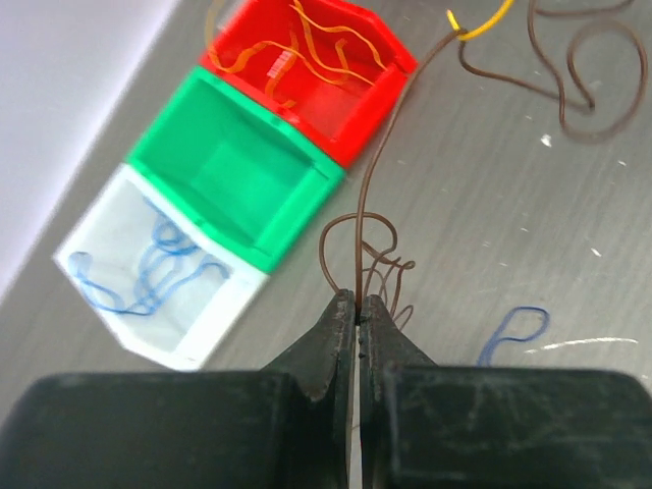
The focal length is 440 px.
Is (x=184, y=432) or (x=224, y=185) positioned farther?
(x=224, y=185)

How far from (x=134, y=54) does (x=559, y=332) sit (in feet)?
2.00

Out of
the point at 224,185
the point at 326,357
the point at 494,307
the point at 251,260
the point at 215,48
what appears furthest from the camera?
the point at 224,185

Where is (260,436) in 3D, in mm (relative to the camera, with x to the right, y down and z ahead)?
(-5, 14, 33)

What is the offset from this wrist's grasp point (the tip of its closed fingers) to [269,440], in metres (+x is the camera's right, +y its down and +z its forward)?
(-0.014, -0.004, -0.115)

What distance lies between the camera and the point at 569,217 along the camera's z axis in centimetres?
35.0

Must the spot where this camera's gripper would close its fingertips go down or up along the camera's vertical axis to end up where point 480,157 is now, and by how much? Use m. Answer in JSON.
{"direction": "up", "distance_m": 0.098}

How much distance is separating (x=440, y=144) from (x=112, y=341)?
41.4 centimetres

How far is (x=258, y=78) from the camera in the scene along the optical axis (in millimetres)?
488

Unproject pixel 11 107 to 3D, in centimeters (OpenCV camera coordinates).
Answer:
(-36.0, -15.7, 53.3)

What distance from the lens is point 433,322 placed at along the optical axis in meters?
0.37

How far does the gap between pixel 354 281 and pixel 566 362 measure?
191mm

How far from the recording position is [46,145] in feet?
1.90

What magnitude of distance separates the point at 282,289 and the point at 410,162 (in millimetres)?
175

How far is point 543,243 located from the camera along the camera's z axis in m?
0.35

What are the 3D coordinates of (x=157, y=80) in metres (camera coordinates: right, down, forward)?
(-0.216, -0.211, 0.585)

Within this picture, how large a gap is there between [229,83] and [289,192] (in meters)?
0.12

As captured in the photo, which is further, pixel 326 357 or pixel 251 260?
pixel 251 260

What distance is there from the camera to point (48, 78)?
1.800 feet

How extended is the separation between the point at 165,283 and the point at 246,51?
0.842 feet

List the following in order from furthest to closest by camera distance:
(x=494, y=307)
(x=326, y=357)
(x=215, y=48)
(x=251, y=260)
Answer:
(x=215, y=48) > (x=251, y=260) > (x=494, y=307) > (x=326, y=357)

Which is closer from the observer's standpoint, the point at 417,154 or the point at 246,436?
the point at 246,436

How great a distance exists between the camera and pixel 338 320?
0.11 metres

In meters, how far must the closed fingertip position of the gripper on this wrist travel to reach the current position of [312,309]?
0.28

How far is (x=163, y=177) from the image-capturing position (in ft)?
1.47

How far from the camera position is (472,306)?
1.196 ft

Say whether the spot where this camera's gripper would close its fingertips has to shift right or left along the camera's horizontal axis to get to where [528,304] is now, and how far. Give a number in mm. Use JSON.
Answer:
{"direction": "right", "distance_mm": 156}
